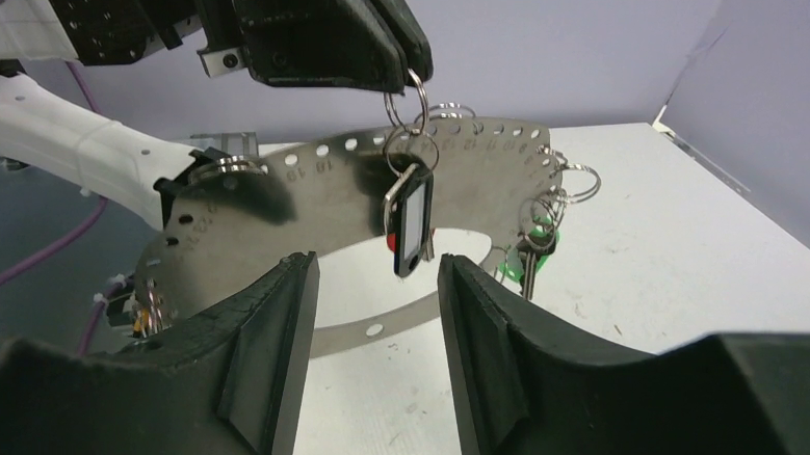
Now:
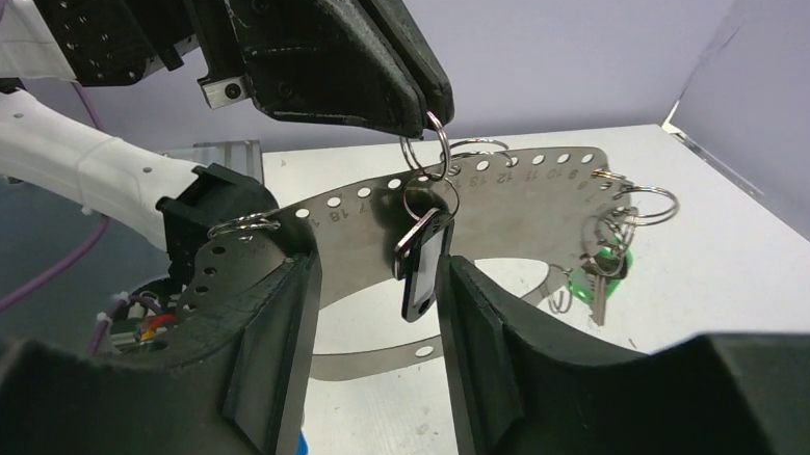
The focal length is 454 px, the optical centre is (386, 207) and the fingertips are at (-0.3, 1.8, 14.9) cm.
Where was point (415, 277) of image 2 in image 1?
[404, 232]
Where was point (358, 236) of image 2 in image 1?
[338, 192]
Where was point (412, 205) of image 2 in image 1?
[393, 161]
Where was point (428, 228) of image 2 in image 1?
[411, 182]
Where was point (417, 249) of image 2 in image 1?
[403, 204]
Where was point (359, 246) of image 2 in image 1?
[339, 203]
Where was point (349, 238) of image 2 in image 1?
[330, 193]
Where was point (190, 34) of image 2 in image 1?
[189, 15]
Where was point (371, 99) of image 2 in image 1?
[357, 59]
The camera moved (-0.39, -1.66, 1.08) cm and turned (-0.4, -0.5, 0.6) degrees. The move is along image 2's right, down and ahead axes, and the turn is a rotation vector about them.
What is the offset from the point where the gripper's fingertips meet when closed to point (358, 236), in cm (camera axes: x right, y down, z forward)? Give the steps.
Same point in image 1: (338, 192)
Lens distortion: small
With the camera's turn undone = (338, 192) rotated by (0.4, 0.5, -0.6) degrees = (342, 189)
Parallax in y = 189 - 236 = -47 px
Pixels from centre = 189 - 207 = -18 px
Depth = (focal length · move down - pixels from centre · move ahead) / parallax = (454 · (-1.66) - (-18) · 1.08) / (-47) = (-753.64 - (-19.44)) / (-47) = -734.2 / (-47) = 15.6 cm
Right of the camera = (x - centre x) · depth / focal length = (358 - 386) · 15.6 / 454 = -1.0 cm
Down from the camera = (y - centre y) · depth / focal length = (236 - 207) · 15.6 / 454 = 1.0 cm
From the fingertips = (right, down, depth) - fingertips = (-1.0, 1.0, 15.6) - (-0.3, 1.8, 14.9) = (-0.7, -0.8, 0.7) cm
Between the fingers? maybe
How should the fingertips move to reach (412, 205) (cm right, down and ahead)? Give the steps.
Same point in image 1: (393, 161)
Lens distortion: small
With the camera's turn undone = (393, 161) rotated by (0.4, 0.5, -0.6) degrees = (396, 158)
Parallax in y = 158 - 205 = -47 px
Pixels from centre = 158 - 207 = -49 px
Depth = (focal length · move down - pixels from centre · move ahead) / parallax = (454 · (-1.66) - (-49) · 1.08) / (-47) = (-753.64 - (-52.92)) / (-47) = -700.72 / (-47) = 14.9 cm
Right of the camera = (x - centre x) · depth / focal length = (412 - 386) · 14.9 / 454 = 0.9 cm
Down from the camera = (y - centre y) · depth / focal length = (205 - 207) · 14.9 / 454 = -0.1 cm
From the fingertips = (right, down, depth) - fingertips = (0.9, -0.1, 14.9) - (-0.3, 1.8, 14.9) = (1.2, -1.9, 0.0) cm
Between the fingers? maybe
